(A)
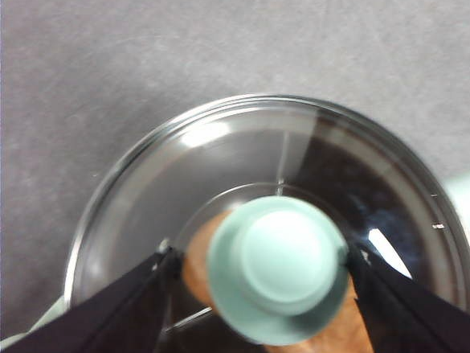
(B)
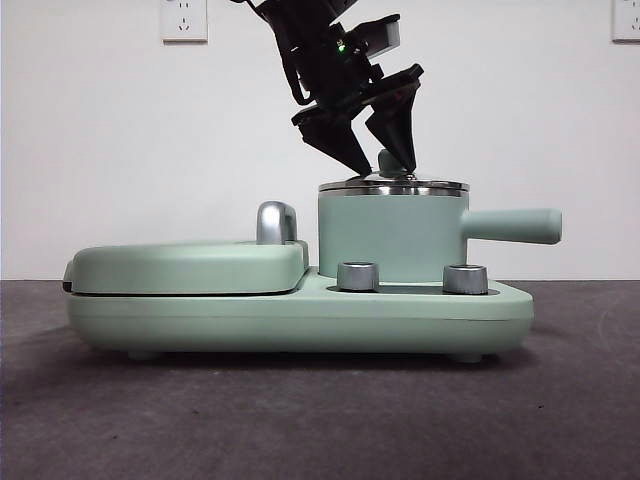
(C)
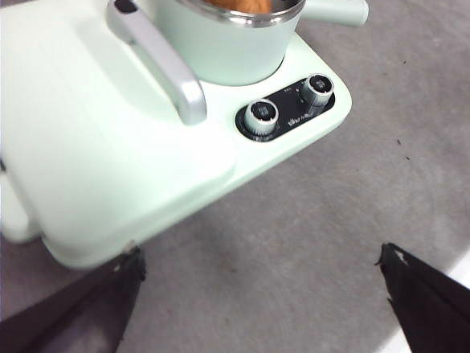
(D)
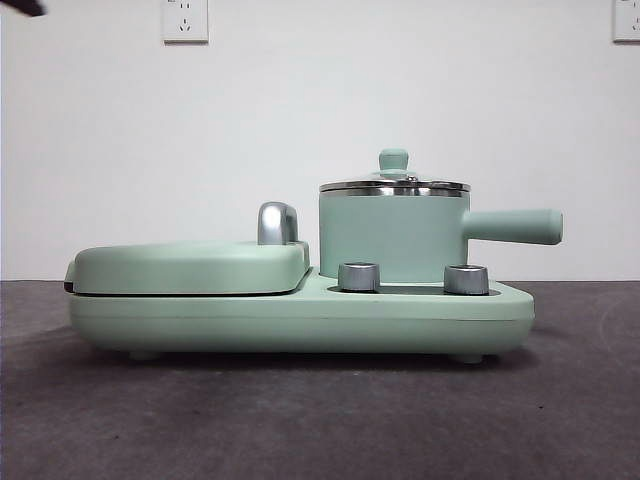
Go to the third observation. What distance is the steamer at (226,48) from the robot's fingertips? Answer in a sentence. Measured at the fingertips, my distance to the steamer at (226,48) is 27.3 centimeters.
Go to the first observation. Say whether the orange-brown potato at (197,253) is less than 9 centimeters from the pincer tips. yes
